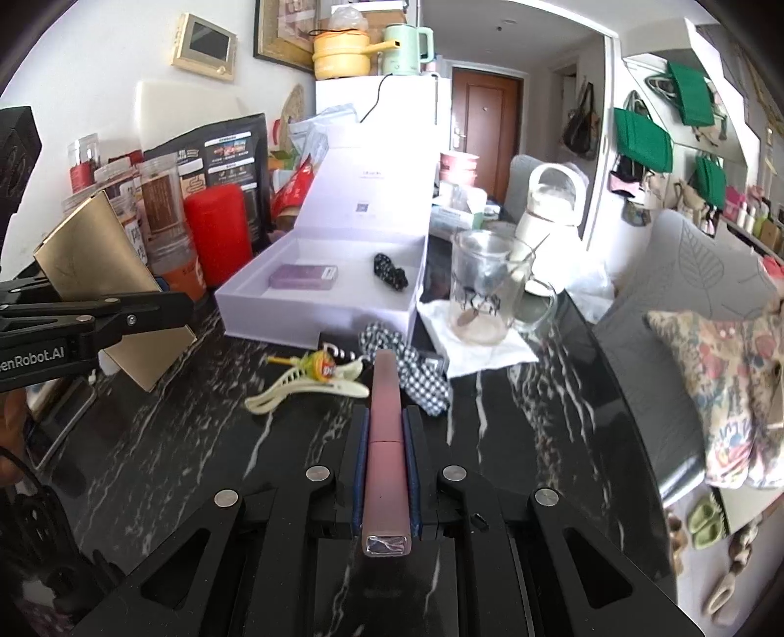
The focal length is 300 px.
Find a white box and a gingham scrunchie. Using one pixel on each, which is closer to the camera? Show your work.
White box: at (368, 197), depth ≈ 47.0 cm
Gingham scrunchie: at (423, 385), depth ≈ 24.1 cm
Depths: 24.1 < 47.0
Closer: gingham scrunchie
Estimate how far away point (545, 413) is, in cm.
24.7
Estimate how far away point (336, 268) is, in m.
0.428
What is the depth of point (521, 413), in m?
0.249
